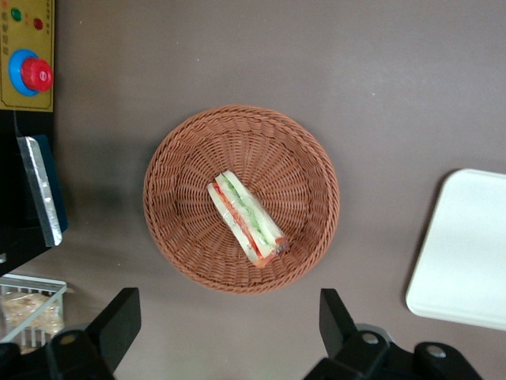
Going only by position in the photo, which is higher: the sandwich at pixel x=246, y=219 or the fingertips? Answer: The sandwich at pixel x=246, y=219.
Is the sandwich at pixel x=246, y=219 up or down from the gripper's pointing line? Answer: Down.
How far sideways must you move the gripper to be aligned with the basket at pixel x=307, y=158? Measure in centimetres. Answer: 9.1 cm to the right.
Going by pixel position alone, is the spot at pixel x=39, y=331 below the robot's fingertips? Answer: Yes.
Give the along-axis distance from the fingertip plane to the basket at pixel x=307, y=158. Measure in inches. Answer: 11.8 in.
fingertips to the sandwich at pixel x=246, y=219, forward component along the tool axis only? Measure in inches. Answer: 10.1 in.
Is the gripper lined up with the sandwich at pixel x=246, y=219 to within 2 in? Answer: Yes.
